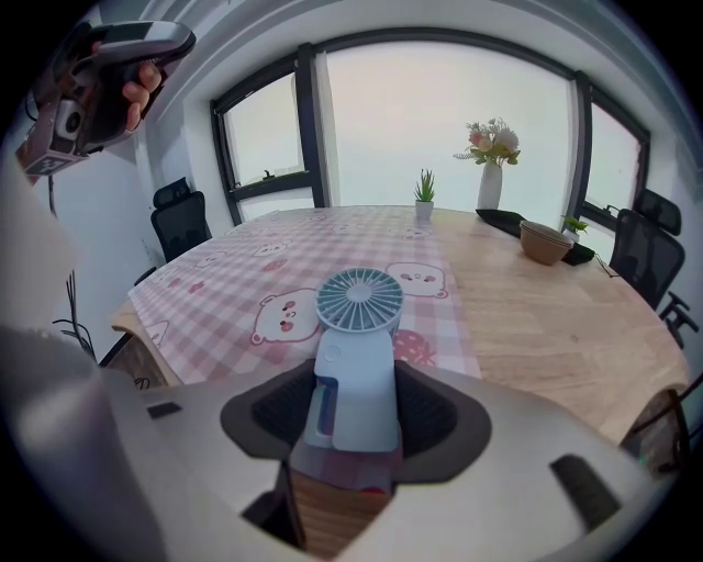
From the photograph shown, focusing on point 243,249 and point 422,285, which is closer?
point 422,285

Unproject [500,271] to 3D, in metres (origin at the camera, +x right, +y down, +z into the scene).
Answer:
(0.222, -0.015, 0.206)

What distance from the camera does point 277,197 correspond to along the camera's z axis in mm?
1130

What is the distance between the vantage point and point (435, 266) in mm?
228

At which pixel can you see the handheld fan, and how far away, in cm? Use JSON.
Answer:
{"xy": [358, 330], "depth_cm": 10.1}

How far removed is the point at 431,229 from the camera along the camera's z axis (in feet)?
1.20

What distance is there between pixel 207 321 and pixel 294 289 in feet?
0.40

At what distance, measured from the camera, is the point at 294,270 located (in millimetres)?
246

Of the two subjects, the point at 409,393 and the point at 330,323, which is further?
the point at 330,323

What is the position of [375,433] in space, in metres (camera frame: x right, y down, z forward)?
(0.010, 0.072, 0.062)

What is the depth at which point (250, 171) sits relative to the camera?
109.0 cm

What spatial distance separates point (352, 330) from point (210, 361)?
142 mm

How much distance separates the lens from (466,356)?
0.11 meters

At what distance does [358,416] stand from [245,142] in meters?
1.70

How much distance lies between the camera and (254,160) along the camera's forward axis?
102.7 cm

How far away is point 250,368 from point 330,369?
0.265ft

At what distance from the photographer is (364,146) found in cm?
83.5

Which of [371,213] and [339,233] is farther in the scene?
[371,213]
